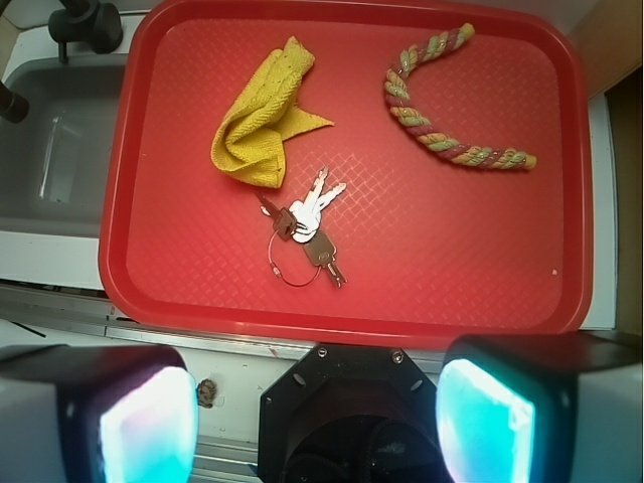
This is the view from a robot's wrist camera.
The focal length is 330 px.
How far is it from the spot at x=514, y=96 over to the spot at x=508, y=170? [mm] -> 68 millimeters
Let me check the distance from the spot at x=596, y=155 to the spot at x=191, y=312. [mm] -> 371 millimeters
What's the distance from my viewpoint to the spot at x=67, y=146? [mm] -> 299 millimeters
